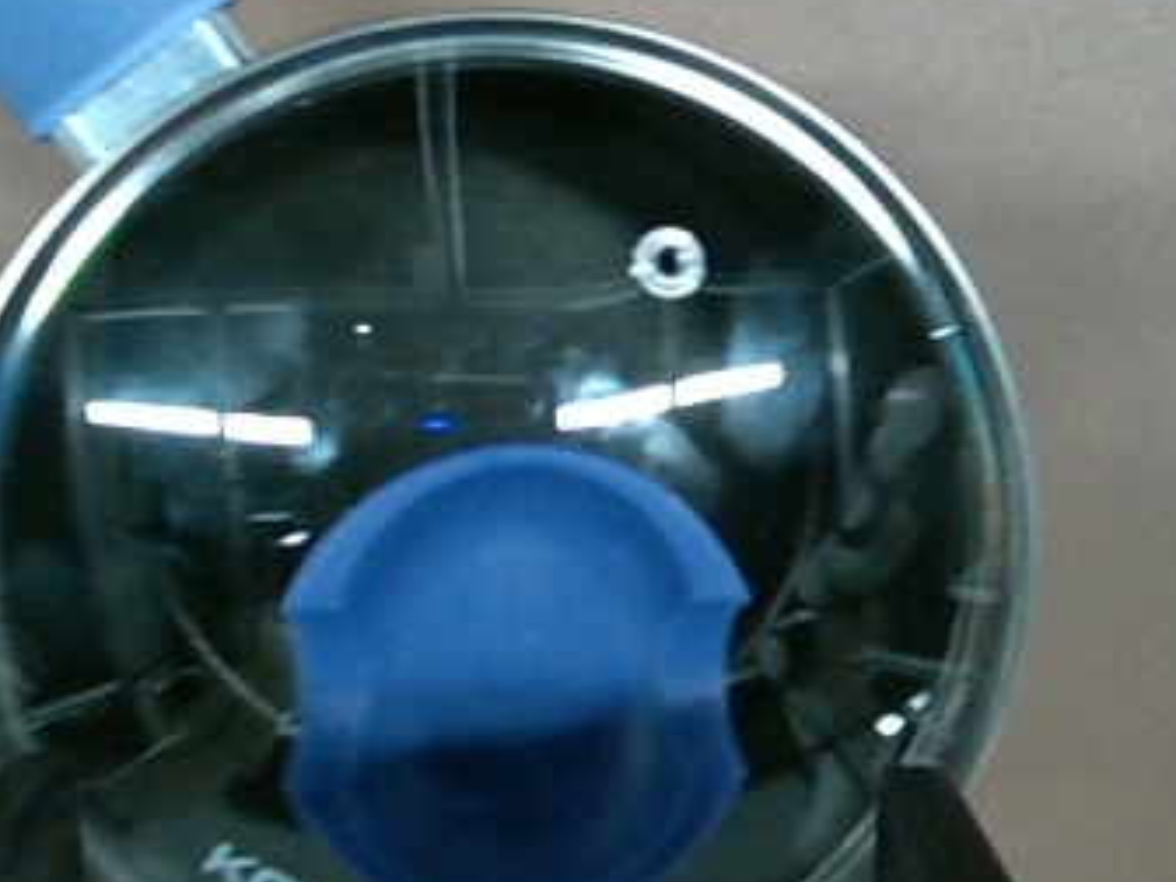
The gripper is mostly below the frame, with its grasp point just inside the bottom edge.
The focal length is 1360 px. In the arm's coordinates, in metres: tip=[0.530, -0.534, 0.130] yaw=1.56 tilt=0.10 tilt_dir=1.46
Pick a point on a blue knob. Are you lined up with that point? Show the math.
Blue knob: at (519, 684)
Spot straight below the gripper: (477, 832)
Offset right in the image ≈ 0.006 m
Offset up in the image ≈ 0.018 m
Image right, in the arm's axes = (cos(yaw), sin(yaw)) = (cos(1.56), sin(1.56)) = (0.011, 1.000)
Image up, in the arm's axes = (-sin(yaw), cos(yaw)) = (-1.000, 0.011)
Move = offset right × image right + offset up × image up = 0.006 × (0.011, 1.000) + 0.018 × (-1.000, 0.011) = (-0.018, 0.006) m
New position = tip + move = (0.530, -0.534) + (-0.018, 0.006) = (0.512, -0.528) m
Length of the move = √((-0.018)² + 0.006²) = 0.019 m
Lined up (within 0.02 m)? 0.019 < 0.02, so yes
